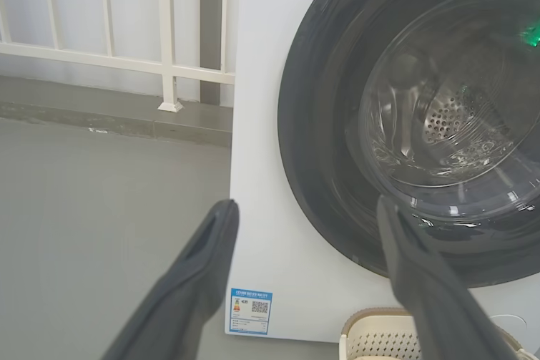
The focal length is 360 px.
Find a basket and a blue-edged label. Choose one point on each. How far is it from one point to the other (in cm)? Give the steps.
Basket: pixel (380, 331), depth ≈ 54.6 cm
Blue-edged label: pixel (249, 303), depth ≈ 54.9 cm
Offset in the image plane ≈ 20.6 cm
Depth offset = 54.9 - 54.6 = 0.3 cm
Total distance = √(offset in the image plane² + depth offset²) = √(20.6² + 0.3²) = 20.6 cm
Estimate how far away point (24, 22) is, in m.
1.07
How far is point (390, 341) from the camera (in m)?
0.55
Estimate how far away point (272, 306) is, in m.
0.55
